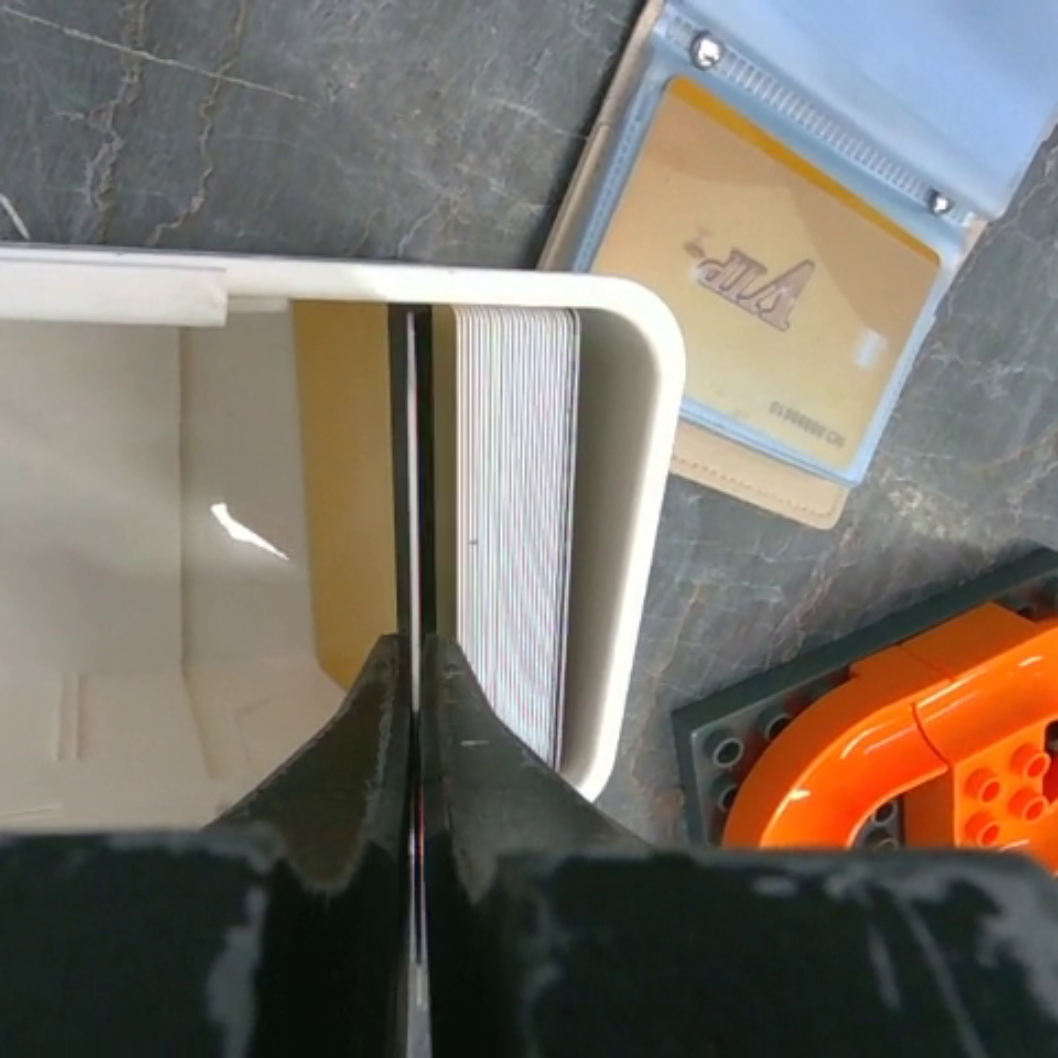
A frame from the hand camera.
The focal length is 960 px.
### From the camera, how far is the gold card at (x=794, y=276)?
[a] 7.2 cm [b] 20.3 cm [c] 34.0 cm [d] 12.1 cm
b

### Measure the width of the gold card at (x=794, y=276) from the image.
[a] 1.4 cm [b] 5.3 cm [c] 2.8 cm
b

